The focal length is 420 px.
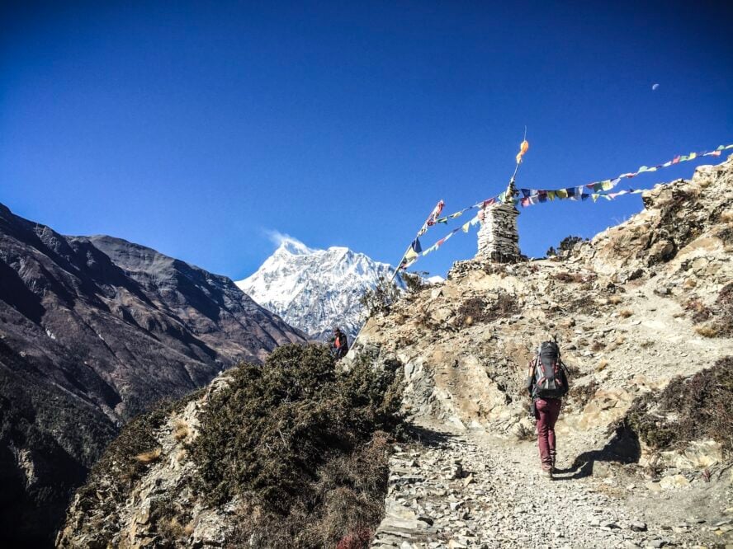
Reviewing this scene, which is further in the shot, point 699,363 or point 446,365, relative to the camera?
point 446,365

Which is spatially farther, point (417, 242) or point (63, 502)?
point (63, 502)

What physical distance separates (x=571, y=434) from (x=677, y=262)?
8728mm

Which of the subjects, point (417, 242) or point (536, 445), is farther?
point (417, 242)

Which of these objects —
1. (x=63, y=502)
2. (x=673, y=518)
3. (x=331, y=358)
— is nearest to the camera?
(x=673, y=518)

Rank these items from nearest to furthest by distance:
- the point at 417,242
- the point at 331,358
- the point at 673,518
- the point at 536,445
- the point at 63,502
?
the point at 673,518 → the point at 536,445 → the point at 331,358 → the point at 417,242 → the point at 63,502

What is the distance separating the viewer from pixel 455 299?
1797 centimetres

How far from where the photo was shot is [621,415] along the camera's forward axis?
8992 mm

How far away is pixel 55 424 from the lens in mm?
75438

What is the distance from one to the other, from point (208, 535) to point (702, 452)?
8.57 meters

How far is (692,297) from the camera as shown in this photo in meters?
12.4

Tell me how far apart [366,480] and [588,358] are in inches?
316

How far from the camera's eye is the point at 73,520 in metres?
11.0

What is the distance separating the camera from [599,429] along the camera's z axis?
911 cm

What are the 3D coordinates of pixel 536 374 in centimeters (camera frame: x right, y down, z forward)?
(331, 196, 827)

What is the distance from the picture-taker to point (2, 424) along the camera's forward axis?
66.4 metres

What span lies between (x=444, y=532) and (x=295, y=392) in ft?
17.8

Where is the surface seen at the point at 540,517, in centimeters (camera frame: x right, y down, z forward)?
(258, 361, 630)

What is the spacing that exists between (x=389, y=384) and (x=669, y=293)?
966 cm

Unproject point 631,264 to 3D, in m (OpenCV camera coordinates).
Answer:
(10.04, -0.39, 16.02)

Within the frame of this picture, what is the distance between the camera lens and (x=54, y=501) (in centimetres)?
5975

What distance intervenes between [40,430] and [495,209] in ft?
278

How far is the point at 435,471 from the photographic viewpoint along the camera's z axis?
771 cm
